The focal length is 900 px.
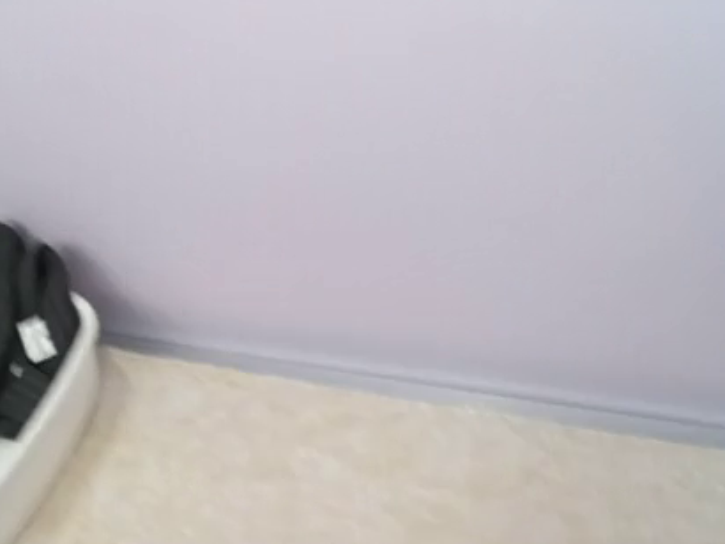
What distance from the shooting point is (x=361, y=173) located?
62.7cm

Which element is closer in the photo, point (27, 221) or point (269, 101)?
point (269, 101)

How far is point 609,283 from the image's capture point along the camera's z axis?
2.008 ft

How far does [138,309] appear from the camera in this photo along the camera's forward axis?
31.79 inches

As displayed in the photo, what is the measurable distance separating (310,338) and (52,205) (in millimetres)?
253

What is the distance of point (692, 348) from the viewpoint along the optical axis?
0.62 meters

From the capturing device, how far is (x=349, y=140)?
61.3cm

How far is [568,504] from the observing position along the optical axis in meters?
0.61

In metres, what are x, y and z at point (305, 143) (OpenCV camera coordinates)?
(-0.040, -0.090, 0.628)

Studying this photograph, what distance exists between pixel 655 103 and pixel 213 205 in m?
0.34

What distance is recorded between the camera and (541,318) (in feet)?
2.14

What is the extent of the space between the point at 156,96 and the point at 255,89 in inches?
3.28

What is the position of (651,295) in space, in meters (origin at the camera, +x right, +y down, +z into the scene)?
(0.198, 0.016, 0.606)

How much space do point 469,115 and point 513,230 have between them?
0.297 feet

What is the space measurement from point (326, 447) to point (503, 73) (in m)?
0.31

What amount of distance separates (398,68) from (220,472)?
0.33 m

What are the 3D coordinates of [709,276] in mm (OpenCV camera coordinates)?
(230, 2, 580)

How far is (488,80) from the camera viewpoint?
1.804 ft

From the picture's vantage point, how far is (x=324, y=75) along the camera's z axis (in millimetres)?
586

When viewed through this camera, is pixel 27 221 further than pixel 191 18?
Yes
